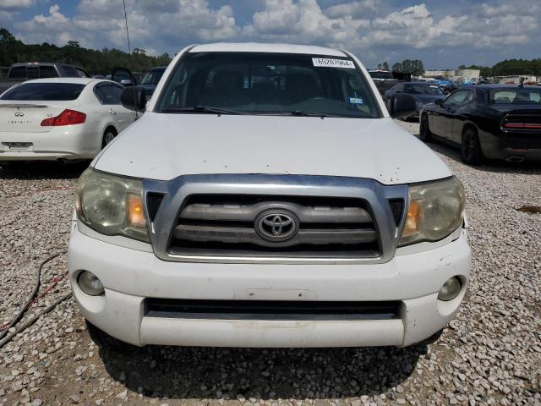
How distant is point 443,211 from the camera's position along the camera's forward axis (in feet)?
7.01

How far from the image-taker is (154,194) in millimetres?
1973

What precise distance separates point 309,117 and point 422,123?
30.8 feet

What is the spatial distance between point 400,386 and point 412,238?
90cm

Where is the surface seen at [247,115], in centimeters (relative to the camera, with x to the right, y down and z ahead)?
(-16, -60, 301)

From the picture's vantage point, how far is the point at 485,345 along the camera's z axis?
2.73 m

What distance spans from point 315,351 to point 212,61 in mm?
2363

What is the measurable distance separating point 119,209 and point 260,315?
812 mm

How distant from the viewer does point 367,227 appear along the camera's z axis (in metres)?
2.00

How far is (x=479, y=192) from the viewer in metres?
6.58

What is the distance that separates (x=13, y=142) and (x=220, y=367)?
5.69 m

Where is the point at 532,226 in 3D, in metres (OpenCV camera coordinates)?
(3.00, 0.27, 5.05)

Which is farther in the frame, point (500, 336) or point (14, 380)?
point (500, 336)

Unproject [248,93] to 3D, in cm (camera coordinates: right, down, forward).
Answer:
(-16, -82, 331)

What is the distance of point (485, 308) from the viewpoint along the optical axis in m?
3.18

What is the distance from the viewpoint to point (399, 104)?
12.1 feet

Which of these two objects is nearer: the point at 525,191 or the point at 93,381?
the point at 93,381

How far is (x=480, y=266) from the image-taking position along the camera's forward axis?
3898 millimetres

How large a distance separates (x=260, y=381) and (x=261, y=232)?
0.95 meters

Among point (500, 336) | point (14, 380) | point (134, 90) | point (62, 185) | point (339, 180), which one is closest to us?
point (339, 180)

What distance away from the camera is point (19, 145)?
657 cm

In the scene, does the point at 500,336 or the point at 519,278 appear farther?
the point at 519,278

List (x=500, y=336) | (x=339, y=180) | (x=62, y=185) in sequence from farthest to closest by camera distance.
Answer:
(x=62, y=185) > (x=500, y=336) > (x=339, y=180)
